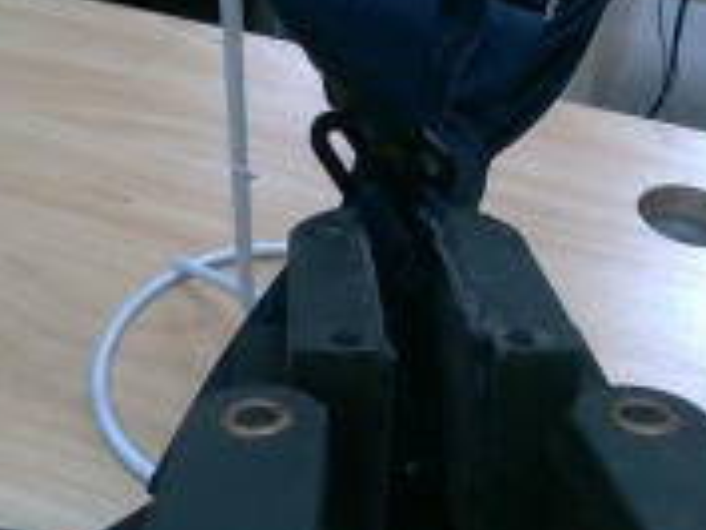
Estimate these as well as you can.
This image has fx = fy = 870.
**Distance of the surface at column 676, row 524 from the lens?**
Around 6cm.

**The surface at column 85, row 508 closer than the surface at column 157, row 332?**
yes

**the surface at column 9, row 177 further than 25cm from cam**
yes

**How far does the camera sit from the surface at column 101, row 480?**
The depth is 29cm.

**Compare the surface at column 49, row 384 with the surface at column 364, row 476: which one is closer to the camera?**
The surface at column 364, row 476, by the look of it.

**For the log: distance between the surface at column 101, row 480 and the surface at column 9, row 177?**
19cm

